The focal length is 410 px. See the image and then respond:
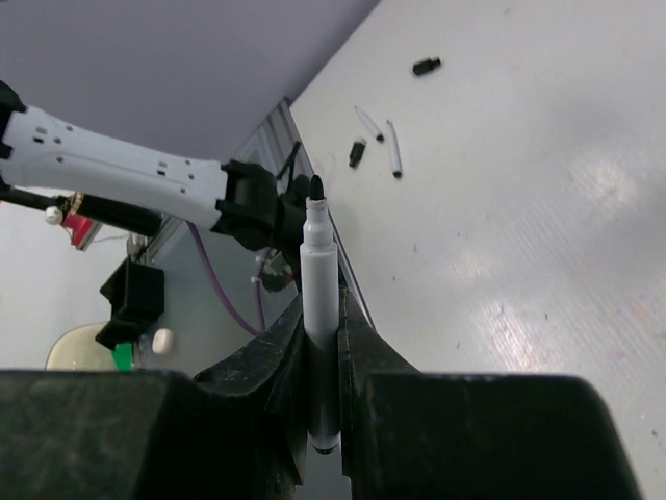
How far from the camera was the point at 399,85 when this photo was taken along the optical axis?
533mm

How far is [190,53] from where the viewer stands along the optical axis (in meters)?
0.62

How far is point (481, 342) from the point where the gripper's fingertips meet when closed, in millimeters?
261

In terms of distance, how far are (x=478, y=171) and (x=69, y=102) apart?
611 millimetres

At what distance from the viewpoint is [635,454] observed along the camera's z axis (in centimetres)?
27.1

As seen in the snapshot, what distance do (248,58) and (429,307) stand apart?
0.50 m

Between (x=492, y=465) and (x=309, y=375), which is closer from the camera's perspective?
(x=492, y=465)

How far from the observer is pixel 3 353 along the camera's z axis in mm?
1977

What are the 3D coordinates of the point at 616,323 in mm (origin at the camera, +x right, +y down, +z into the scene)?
(204, 56, 300)

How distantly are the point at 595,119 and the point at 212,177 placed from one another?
0.37 metres

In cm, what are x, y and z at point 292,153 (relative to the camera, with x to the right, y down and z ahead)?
(-7.6, -14.9, 64.7)

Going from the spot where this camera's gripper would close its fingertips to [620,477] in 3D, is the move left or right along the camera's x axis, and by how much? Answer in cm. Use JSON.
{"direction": "right", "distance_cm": 2.6}

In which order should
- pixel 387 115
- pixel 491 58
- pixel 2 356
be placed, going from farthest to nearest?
pixel 2 356 → pixel 387 115 → pixel 491 58

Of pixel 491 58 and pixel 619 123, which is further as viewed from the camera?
pixel 491 58

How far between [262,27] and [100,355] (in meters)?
1.21

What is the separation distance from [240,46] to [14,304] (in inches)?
88.39

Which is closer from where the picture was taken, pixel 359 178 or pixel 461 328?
pixel 461 328

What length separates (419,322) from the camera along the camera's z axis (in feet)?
1.36

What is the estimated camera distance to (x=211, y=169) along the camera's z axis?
1.442 ft

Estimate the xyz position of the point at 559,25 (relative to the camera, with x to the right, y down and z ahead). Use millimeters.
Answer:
(216, -220, 400)

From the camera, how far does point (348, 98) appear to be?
1.974 ft

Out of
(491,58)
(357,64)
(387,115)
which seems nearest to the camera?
(491,58)

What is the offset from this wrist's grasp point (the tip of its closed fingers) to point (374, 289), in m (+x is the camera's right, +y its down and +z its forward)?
(0.043, 0.028, 0.318)

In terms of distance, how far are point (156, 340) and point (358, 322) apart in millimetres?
729

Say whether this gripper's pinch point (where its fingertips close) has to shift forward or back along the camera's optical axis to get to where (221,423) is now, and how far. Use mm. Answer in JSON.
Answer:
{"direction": "back", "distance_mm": 110}

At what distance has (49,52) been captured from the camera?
0.56m

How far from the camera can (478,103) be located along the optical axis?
0.44 m
